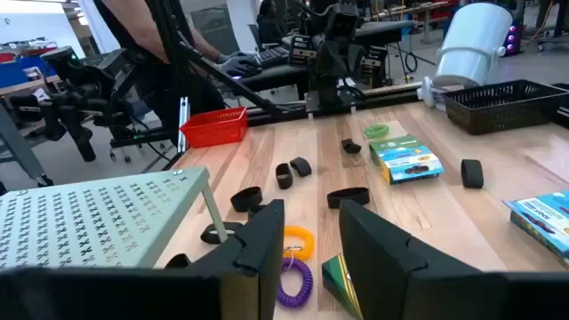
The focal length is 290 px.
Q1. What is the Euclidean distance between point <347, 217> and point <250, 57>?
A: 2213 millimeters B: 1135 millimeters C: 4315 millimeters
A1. B

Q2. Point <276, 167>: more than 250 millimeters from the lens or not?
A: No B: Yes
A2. B

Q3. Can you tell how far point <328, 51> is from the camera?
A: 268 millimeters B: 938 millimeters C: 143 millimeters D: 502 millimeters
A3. D

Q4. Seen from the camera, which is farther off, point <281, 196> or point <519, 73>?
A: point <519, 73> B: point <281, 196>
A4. A

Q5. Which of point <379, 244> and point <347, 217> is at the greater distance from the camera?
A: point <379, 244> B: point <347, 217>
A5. B

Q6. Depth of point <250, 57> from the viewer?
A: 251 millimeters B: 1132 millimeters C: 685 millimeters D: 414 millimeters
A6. B

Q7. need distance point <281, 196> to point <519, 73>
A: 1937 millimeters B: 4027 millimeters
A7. B

